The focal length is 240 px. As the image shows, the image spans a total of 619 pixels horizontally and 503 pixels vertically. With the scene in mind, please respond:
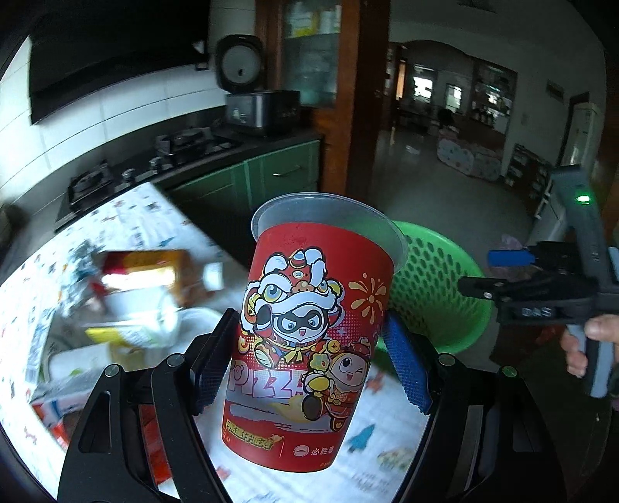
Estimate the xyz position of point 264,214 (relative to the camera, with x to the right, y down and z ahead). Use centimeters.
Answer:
(-2.3, -1.7, 11.4)

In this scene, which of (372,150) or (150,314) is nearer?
(150,314)

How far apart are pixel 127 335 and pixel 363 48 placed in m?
1.112

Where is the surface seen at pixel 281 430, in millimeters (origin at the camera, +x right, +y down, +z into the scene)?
(-11, 66, 68)

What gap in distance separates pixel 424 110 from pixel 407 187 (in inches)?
117.40

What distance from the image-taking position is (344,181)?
1089 millimetres

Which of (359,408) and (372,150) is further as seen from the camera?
(372,150)

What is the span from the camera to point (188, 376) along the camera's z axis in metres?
0.068

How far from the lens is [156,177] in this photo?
23.56 inches

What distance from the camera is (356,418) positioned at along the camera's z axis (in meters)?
0.166

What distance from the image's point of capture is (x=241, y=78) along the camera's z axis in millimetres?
862

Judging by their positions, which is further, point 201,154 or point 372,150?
point 372,150

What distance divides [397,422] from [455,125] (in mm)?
5012

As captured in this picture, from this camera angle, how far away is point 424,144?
148.96 inches

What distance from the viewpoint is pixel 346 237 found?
0.316ft

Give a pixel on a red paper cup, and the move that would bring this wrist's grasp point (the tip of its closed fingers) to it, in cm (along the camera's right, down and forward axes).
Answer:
[310, 329], offset (0.0, -0.6, -4.8)

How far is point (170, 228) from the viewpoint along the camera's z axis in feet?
1.203

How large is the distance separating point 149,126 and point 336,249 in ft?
3.940
